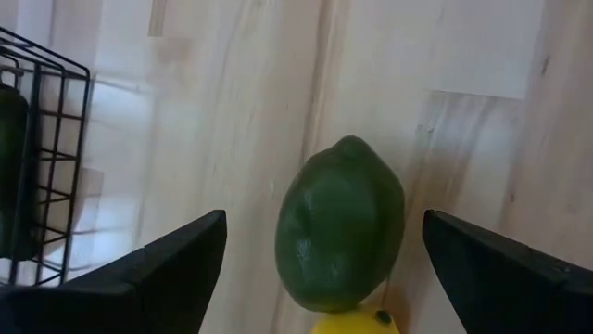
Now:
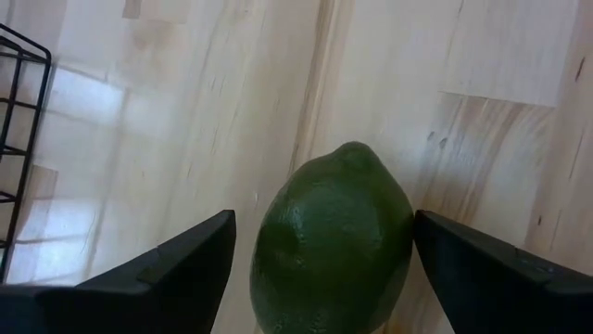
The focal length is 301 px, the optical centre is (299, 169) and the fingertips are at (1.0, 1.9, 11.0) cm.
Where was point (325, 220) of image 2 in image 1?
[331, 205]
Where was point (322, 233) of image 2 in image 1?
[330, 216]
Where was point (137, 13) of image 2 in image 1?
[160, 32]
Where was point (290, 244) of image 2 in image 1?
[304, 226]
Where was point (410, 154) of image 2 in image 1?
[403, 143]
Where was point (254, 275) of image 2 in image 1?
[277, 250]
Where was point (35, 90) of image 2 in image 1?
[79, 103]
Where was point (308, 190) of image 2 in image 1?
[315, 180]
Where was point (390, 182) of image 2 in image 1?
[384, 170]
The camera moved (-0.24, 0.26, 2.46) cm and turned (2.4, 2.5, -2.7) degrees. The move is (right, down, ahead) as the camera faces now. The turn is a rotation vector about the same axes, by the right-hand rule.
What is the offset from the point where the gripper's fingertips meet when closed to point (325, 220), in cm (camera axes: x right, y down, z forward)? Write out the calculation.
Same point in image 1: (331, 205)
Lens distortion: small
With the camera's turn undone = (331, 205) rotated by (-2.4, -2.5, 2.7) degrees = (316, 219)
Parallax in x = 316 - 325 = -9 px, too small to triangulate
Depth by eye ≈ 9.2 cm
Right of the camera = (x - centre x) · depth / focal length = (325 - 299) · 9.2 / 301 = 0.8 cm
Down from the camera = (y - centre y) · depth / focal length = (220 - 169) · 9.2 / 301 = 1.6 cm
From the fingertips = (right, down, depth) - fingertips = (0.8, 1.6, 9.2) - (1.0, 1.9, 11.0) = (-0.2, -0.3, -1.8) cm
Is that point where the fingertips would close? yes
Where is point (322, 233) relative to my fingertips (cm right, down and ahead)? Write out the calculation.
Same point in image 1: (330, 216)
Lens distortion: small, but the point shifts too little to triangulate reliably
Depth by eye ≈ 9.2 cm
Right of the camera = (x - centre x) · depth / focal length = (322 - 299) · 9.2 / 301 = 0.7 cm
Down from the camera = (y - centre y) · depth / focal length = (233 - 169) · 9.2 / 301 = 2.0 cm
From the fingertips = (right, down, depth) - fingertips = (0.7, 2.0, 9.2) - (1.0, 1.9, 11.0) = (-0.3, 0.1, -1.8) cm
Is that point where the fingertips would close? yes
